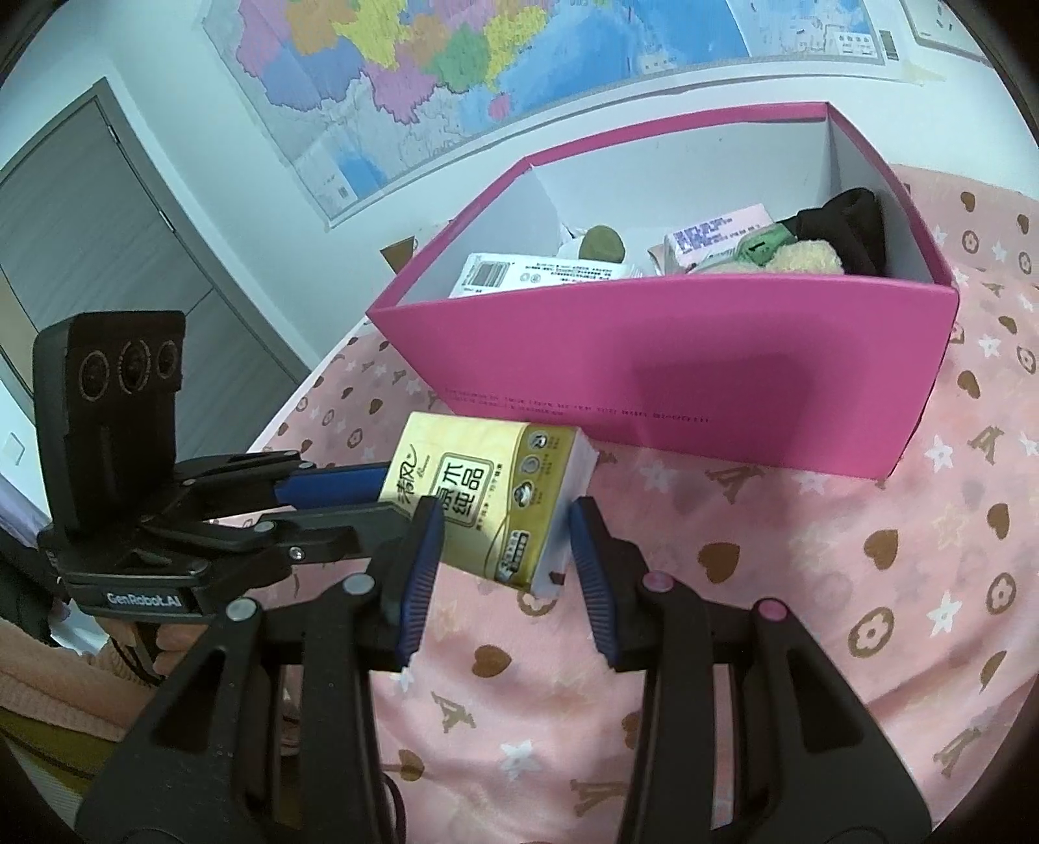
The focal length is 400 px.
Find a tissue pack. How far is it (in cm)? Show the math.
Location: (496, 503)
Endpoints: (459, 570), (507, 421)
Span in pixels = √((507 − 459)² + (570 − 421)²) = 157 px
Physical span ≈ 5.1 cm
Distance from the camera = focal length × physical span / span in pixels = 400 × 5.1 / 157 = 13.0 cm
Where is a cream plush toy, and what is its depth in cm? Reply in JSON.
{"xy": [806, 257], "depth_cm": 11.7}
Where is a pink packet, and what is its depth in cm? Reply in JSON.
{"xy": [714, 236], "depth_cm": 19.4}
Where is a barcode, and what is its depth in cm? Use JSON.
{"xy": [488, 274], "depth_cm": 24.5}
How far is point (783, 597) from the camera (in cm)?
11.6
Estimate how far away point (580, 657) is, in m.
0.143
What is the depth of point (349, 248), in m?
0.747
